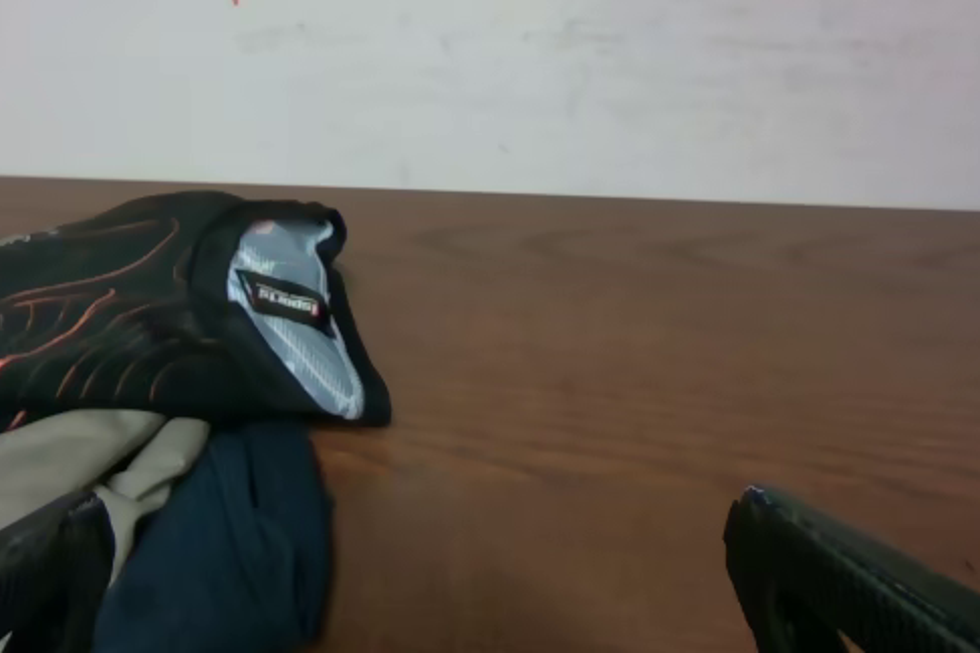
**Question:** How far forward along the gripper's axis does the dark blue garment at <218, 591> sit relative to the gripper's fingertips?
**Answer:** Something like 8.6 cm.

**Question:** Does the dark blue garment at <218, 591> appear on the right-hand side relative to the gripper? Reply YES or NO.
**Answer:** NO

